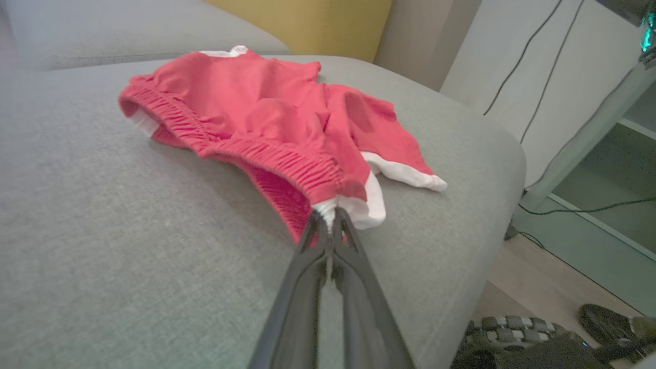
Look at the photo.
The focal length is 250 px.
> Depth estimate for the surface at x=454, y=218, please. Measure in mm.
239
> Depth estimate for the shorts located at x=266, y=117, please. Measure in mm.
186
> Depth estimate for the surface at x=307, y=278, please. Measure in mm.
73
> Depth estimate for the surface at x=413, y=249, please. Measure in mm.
195
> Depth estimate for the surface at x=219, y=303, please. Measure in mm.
127
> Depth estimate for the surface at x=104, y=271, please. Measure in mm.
119
